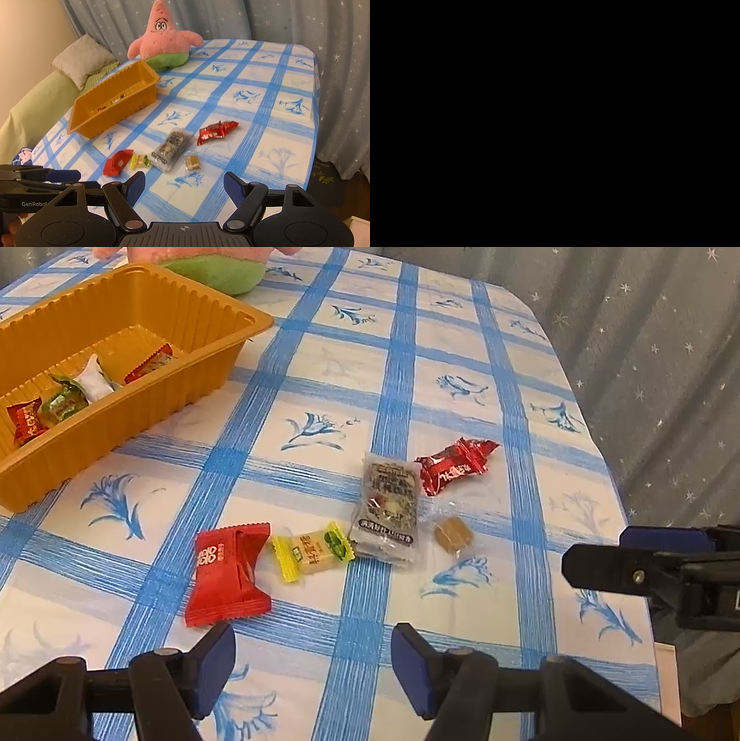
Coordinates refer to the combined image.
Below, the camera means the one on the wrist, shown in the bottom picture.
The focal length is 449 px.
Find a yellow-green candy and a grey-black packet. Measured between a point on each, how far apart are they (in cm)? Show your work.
Yellow-green candy: at (314, 554), depth ≈ 26.7 cm
Grey-black packet: at (386, 509), depth ≈ 28.2 cm
Difference in the image plane ≈ 5.3 cm
Depth difference = 28.2 - 26.7 = 1.5 cm
Straight-line distance = sqrt(difference in the image plane^2 + depth difference^2) = sqrt(5.3^2 + 1.5^2) = 5.5 cm
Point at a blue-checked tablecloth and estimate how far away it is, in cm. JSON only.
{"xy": [446, 341], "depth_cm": 47.9}
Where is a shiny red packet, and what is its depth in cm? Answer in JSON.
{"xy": [452, 467], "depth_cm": 32.7}
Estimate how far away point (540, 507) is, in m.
0.330
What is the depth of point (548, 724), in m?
0.064
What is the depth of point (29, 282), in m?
0.516
